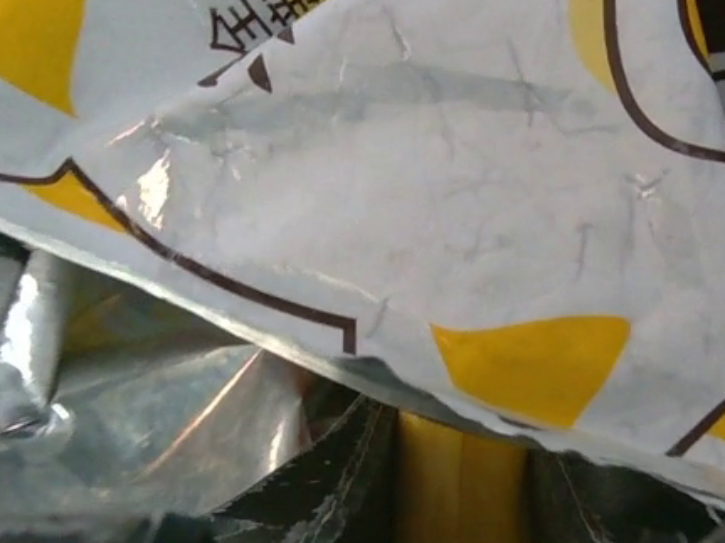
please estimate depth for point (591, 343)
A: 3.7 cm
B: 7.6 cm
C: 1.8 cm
B
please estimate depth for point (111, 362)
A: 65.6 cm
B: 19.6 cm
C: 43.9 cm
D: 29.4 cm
B
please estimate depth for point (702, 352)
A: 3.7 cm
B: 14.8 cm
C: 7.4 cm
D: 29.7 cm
C
